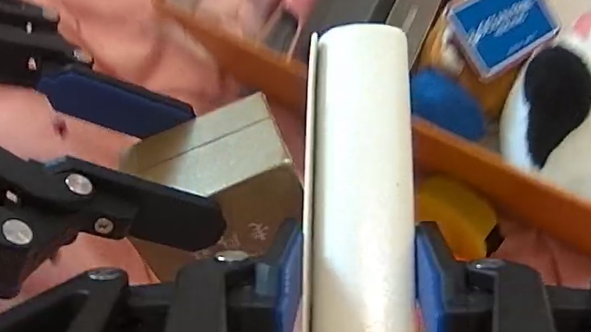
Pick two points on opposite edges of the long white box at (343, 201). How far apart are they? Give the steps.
Real span ~ 2.7 cm
Endpoints: (303, 201), (414, 201)
Apparent span = 414 - 303 = 111 px
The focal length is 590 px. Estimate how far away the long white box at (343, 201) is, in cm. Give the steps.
Depth = focal length * real span / apparent span = 590 * 2.7 / 111 = 14.4 cm
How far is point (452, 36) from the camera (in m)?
0.274
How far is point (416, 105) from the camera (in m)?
0.287
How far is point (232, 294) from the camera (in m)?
0.094
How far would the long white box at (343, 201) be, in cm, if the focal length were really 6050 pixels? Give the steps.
Depth = focal length * real span / apparent span = 6050 * 2.7 / 111 = 147.2 cm
